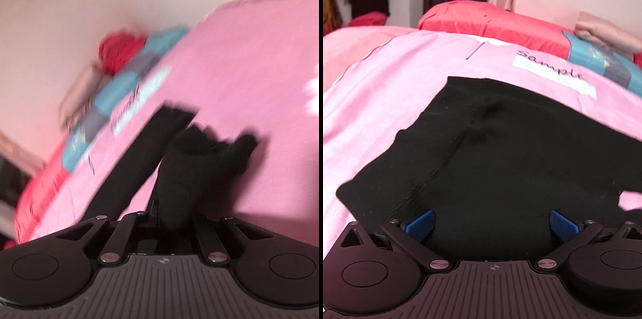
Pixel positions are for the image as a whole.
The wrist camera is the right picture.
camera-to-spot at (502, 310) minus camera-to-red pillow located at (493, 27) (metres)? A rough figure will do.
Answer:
Approx. -0.66 m
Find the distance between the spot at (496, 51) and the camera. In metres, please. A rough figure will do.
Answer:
Approx. 0.36 m
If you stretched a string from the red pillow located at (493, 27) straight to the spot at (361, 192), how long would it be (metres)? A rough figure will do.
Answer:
Approx. 0.87 m
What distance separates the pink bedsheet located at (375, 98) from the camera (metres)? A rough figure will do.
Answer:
Approx. 0.25 m
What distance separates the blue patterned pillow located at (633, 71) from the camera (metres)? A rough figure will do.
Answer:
Approx. 0.67 m
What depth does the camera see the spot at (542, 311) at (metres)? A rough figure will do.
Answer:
Approx. 0.04 m
